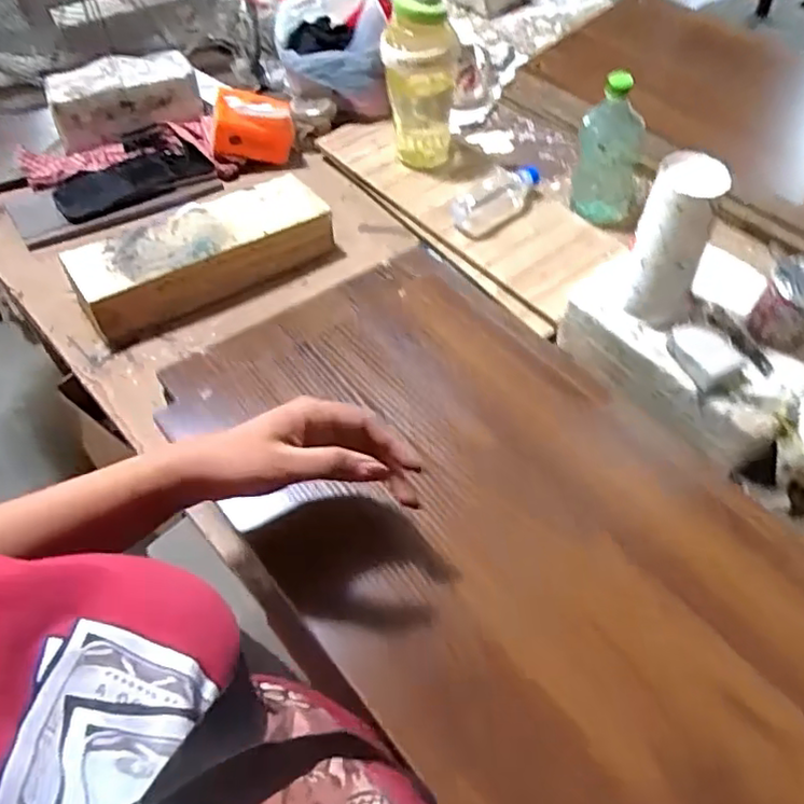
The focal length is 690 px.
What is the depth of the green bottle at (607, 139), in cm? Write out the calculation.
Opposite edges: (620, 69), (599, 227)
Physical span: about 21.6 cm
Span in the image = sqrt((620 - 599)^2 + (227 - 69)^2) = 159 px
Depth = focal length * physical span / span in the image = 690 * 21.6 / 159 = 93.7 cm
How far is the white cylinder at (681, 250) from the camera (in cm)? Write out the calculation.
Opposite edges: (703, 152), (646, 324)
Physical span: about 19.5 cm
Span in the image = sqrt((703 - 646)^2 + (324 - 152)^2) = 181 px
Depth = focal length * physical span / span in the image = 690 * 19.5 / 181 = 74.3 cm
